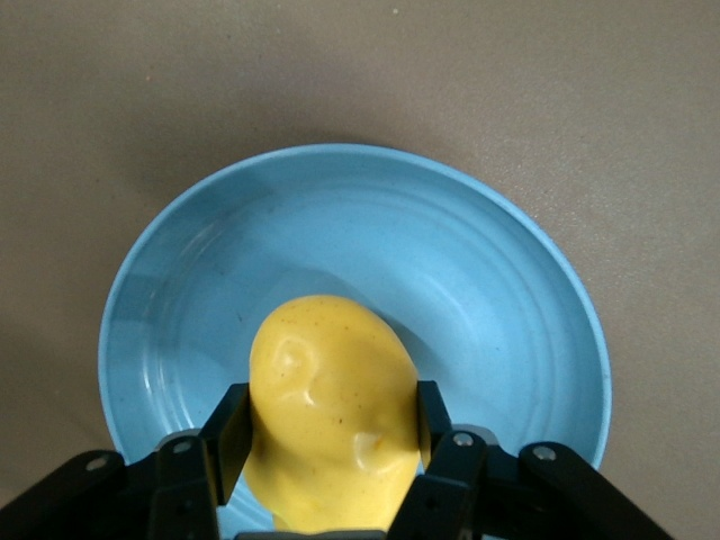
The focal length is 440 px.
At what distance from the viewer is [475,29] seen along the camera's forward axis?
0.15 metres

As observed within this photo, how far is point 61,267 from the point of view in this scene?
7.52 inches

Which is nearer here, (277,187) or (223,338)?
(277,187)

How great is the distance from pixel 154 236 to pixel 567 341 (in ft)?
0.52

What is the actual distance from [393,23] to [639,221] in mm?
116

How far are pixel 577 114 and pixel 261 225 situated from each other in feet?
0.41

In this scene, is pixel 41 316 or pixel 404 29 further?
pixel 41 316

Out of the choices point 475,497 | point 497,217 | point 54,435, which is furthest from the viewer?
point 54,435

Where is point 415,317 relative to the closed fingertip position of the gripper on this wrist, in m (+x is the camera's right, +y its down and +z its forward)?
(0.032, -0.042, 0.008)

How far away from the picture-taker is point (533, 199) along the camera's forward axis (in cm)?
16.3

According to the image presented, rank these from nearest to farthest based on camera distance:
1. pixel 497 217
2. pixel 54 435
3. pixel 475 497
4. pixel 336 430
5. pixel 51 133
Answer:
1. pixel 475 497
2. pixel 336 430
3. pixel 497 217
4. pixel 51 133
5. pixel 54 435

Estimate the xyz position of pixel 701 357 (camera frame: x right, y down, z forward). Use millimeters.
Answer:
(131, 33, 167)

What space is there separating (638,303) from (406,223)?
9.4 centimetres

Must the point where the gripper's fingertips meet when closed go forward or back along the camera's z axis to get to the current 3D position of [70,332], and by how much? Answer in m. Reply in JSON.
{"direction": "forward", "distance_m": 0.033}

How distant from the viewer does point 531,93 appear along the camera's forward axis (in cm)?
15.6

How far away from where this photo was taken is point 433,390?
0.482ft

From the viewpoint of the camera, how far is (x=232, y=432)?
133 millimetres

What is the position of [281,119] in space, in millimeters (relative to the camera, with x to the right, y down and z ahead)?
(-31, -59, 168)

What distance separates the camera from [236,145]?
17.2cm

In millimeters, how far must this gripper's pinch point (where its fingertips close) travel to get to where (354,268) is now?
62

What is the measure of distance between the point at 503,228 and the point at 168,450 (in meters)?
0.13

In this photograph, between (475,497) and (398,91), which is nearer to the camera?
(475,497)

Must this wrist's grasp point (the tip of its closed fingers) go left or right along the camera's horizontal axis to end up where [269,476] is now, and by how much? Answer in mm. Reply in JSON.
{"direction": "left", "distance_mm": 20}

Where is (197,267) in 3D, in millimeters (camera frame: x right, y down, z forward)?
(-66, -2, 174)

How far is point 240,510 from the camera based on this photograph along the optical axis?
0.632 ft

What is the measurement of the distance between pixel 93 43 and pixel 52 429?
0.576 feet

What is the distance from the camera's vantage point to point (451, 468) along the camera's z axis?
10.2 cm
